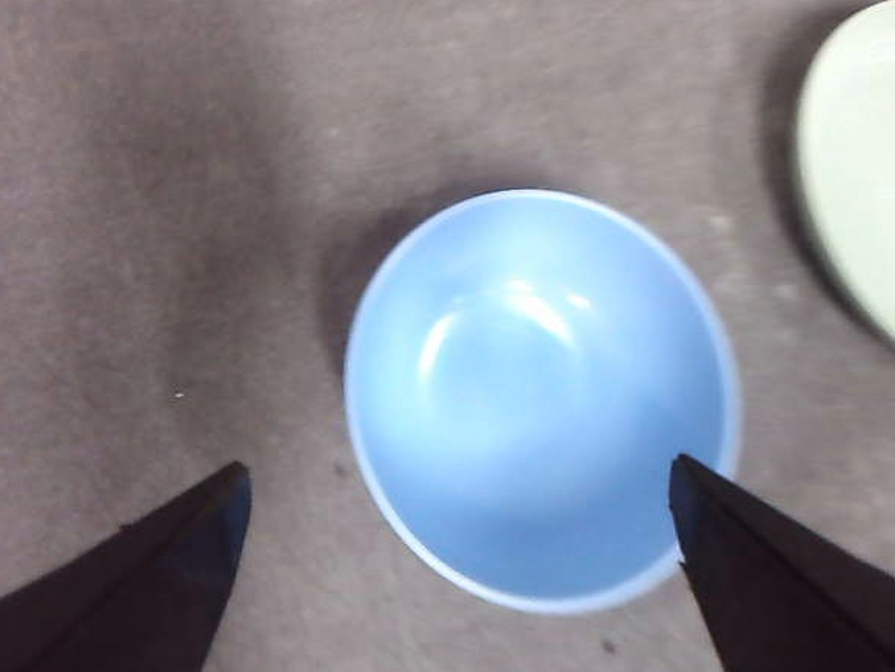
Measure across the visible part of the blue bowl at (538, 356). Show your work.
Physical size ~ 13.7 cm
Edges: (435, 567), (642, 228)
Size in the image = sqrt((642 - 435)**2 + (567 - 228)**2) = 397 px
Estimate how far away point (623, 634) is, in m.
0.278
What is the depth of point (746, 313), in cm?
32.0
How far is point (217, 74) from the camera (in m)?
0.280
